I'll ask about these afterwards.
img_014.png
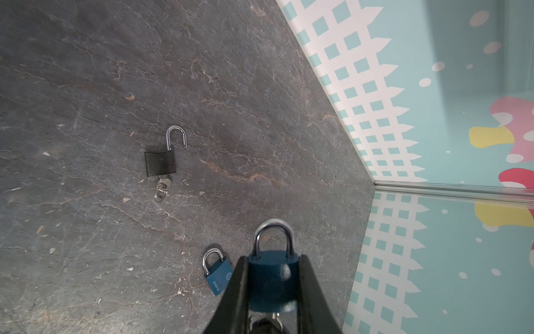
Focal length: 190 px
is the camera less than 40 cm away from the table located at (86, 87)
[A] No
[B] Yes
B
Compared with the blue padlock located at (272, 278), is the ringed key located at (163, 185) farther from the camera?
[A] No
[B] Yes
B
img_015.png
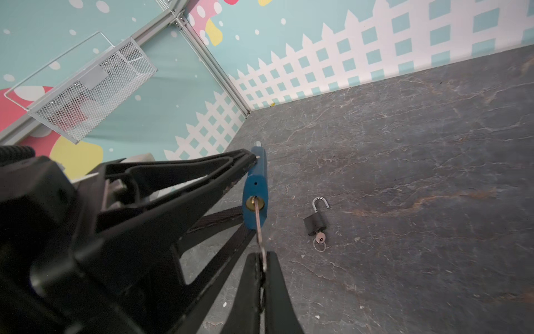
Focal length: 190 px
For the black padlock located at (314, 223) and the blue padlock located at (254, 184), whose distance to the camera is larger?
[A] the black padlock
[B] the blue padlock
A
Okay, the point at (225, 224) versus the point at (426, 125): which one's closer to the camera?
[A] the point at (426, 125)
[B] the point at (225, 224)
B
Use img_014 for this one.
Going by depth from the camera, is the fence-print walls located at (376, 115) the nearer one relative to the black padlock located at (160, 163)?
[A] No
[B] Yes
A
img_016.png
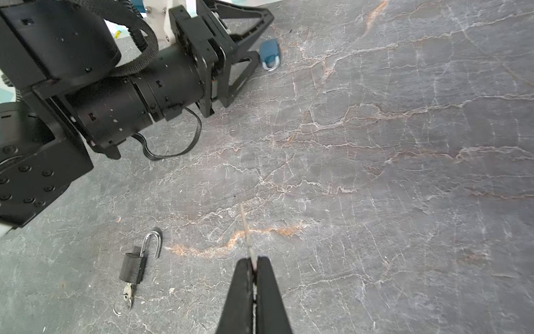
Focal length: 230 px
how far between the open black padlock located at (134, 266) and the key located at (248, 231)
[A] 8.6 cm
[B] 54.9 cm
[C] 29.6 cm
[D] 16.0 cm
D
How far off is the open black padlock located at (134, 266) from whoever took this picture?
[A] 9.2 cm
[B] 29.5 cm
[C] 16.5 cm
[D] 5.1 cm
B
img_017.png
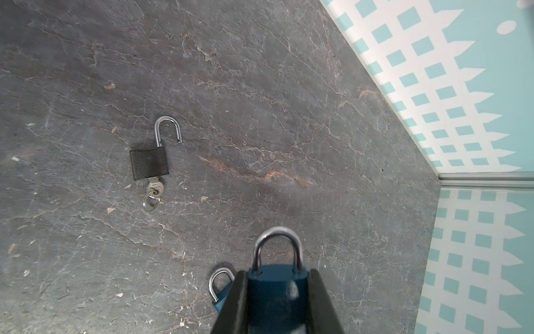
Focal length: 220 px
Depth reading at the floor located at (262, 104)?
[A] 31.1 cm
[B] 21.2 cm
A
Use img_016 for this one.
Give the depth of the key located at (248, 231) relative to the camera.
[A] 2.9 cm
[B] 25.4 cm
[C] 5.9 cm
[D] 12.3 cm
B
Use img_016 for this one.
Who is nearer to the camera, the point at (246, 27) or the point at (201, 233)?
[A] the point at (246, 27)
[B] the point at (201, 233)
A
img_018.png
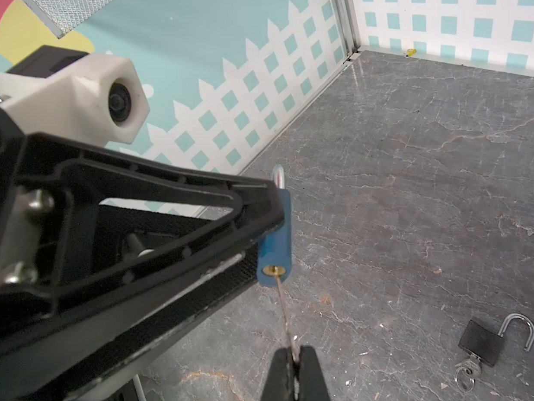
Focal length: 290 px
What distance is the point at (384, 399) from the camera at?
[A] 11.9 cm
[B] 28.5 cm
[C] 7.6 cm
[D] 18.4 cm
B
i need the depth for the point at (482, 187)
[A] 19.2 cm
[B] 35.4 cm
B
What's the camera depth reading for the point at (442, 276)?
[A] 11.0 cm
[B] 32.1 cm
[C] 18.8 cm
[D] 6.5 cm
B
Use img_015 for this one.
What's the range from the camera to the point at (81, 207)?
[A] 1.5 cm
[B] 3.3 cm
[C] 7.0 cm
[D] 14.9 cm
C
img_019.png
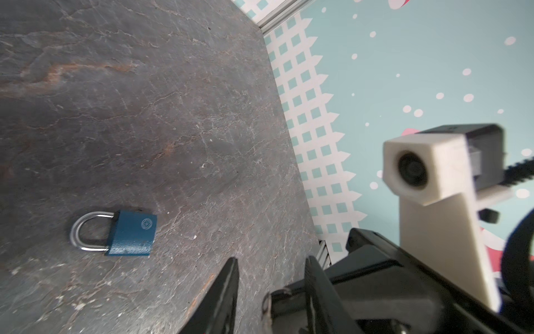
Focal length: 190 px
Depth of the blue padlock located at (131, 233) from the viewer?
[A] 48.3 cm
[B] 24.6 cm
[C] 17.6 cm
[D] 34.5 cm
C
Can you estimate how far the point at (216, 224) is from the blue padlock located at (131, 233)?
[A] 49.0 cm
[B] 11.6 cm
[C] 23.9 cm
B
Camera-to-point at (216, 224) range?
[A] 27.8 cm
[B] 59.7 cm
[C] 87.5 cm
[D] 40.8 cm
A
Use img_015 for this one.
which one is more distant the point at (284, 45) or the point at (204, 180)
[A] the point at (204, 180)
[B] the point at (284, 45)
B
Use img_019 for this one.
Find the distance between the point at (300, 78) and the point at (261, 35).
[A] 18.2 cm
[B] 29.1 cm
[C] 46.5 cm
A
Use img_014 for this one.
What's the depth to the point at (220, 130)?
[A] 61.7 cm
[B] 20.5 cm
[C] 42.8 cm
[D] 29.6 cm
D
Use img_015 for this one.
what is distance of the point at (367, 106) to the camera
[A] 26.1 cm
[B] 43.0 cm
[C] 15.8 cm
B
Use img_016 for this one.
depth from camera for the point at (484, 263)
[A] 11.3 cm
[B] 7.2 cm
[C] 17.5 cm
C
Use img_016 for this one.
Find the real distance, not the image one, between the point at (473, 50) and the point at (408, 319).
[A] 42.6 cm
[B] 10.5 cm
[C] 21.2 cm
C
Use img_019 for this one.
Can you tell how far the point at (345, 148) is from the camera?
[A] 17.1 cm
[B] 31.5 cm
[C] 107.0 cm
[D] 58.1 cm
D
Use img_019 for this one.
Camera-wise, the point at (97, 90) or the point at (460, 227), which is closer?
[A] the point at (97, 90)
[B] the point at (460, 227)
B
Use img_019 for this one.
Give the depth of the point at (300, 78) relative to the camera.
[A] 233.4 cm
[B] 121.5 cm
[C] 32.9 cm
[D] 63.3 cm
D
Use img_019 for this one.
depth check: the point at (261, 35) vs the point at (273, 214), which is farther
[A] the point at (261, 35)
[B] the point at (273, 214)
A
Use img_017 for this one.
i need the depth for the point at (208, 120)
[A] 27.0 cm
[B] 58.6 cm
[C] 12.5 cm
A
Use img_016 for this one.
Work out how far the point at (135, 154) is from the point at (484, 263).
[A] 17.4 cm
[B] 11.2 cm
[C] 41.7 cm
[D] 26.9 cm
C
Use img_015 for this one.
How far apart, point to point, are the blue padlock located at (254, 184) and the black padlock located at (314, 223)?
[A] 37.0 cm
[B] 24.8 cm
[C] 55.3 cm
B
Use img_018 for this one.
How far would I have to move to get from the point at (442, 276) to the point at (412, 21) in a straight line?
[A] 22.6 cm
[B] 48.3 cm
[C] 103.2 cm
B
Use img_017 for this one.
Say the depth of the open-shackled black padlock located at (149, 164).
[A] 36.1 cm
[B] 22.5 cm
B
